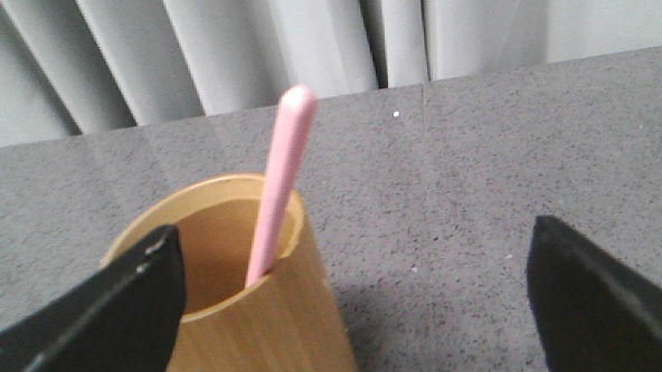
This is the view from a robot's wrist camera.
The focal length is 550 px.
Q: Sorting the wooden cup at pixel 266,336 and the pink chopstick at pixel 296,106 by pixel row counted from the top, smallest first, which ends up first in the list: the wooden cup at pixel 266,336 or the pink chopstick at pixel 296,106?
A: the pink chopstick
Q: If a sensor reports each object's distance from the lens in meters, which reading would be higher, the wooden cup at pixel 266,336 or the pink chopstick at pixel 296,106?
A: the wooden cup
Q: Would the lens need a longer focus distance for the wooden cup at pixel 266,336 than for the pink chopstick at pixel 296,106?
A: yes
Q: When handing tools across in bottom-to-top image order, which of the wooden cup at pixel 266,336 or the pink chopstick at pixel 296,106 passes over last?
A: the pink chopstick
